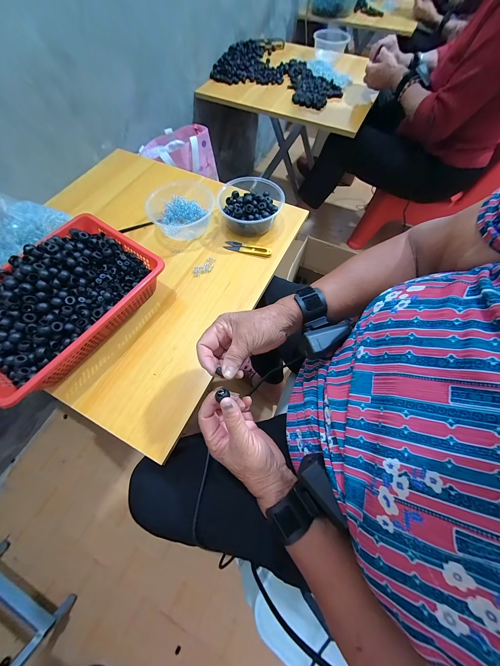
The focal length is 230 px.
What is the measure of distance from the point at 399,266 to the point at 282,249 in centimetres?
25.7

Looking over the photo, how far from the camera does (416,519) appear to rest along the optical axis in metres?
0.148

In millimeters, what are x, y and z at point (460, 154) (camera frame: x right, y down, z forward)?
(665, -564, 712)

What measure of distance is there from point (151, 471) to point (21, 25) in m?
0.815

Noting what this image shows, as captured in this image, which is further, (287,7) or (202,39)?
(287,7)

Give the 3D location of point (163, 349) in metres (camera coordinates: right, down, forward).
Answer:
(-0.153, 0.029, 0.396)

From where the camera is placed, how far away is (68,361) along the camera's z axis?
34.6 centimetres

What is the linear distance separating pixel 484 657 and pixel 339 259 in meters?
0.916

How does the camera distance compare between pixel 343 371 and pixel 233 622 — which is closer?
pixel 343 371

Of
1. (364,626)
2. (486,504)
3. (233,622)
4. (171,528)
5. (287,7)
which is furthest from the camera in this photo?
(287,7)

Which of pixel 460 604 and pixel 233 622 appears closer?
pixel 460 604

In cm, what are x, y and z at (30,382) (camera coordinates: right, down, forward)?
(-30.2, 6.8, 30.9)

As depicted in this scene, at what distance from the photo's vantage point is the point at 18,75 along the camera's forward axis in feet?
1.409

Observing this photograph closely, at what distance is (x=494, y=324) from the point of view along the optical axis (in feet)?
0.495

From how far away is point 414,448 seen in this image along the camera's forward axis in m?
0.165

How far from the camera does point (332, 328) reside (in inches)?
11.63

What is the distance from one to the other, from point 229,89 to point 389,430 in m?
1.128

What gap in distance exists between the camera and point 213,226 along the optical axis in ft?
1.721

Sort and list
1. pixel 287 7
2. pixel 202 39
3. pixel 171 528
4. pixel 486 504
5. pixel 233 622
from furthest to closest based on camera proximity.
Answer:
pixel 287 7, pixel 202 39, pixel 233 622, pixel 171 528, pixel 486 504

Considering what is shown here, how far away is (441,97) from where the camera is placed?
2.000ft

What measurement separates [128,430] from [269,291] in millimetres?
350

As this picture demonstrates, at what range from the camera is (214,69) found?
793mm

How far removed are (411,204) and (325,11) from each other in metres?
1.000
